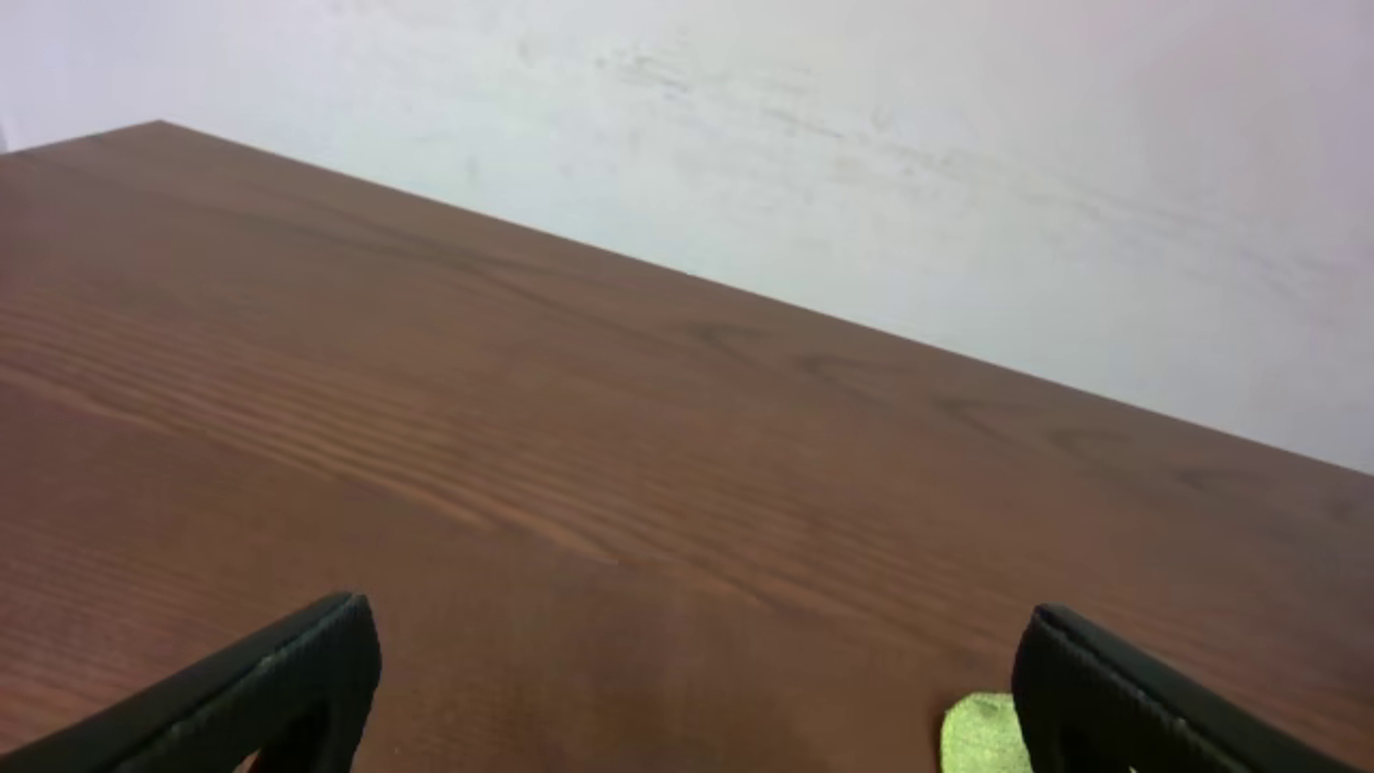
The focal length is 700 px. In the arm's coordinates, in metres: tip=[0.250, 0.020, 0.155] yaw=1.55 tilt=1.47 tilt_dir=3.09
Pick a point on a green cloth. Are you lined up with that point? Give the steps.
Green cloth: pixel (980, 733)
Going straight down, the gripper lands: below the picture
Error right in the picture ≈ 0.167 m
Error up in the picture ≈ 0.108 m
Picture right, in the arm's axes = (cos(yaw), sin(yaw)) = (cos(1.55), sin(1.55)) = (0.021, 1.000)
Picture up, in the arm's axes = (-sin(yaw), cos(yaw)) = (-1.000, 0.021)
Move = error right × picture right + error up × picture up = 0.167 × (0.021, 1.000) + 0.108 × (-1.000, 0.021) = (-0.104, 0.169) m
Goal = tip + move = (0.250, 0.020) + (-0.104, 0.169) = (0.146, 0.189) m
Distance to move = √((-0.104)² + 0.169²) = 0.198 m
Lined up (within 0.02 m)? 0.198 ≥ 0.02, so no
